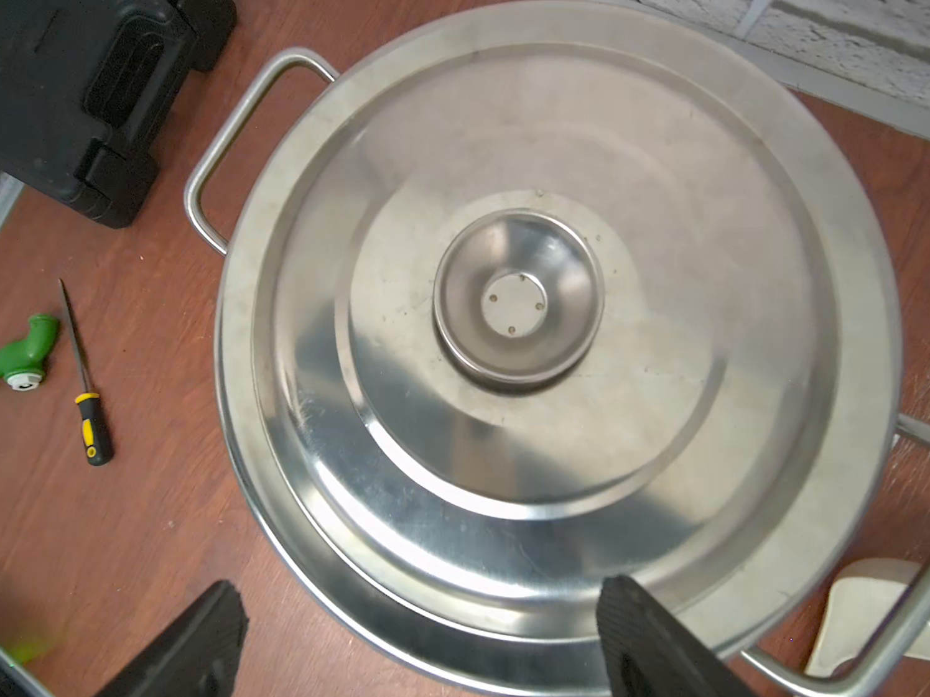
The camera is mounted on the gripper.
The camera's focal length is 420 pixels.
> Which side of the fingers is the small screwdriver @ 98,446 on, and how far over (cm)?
left: 27.8 cm
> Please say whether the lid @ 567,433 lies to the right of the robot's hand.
yes
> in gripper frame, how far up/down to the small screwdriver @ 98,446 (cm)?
down: 12.7 cm
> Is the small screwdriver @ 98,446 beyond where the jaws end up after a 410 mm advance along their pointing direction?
no
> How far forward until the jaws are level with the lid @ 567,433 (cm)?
roughly 7.1 cm
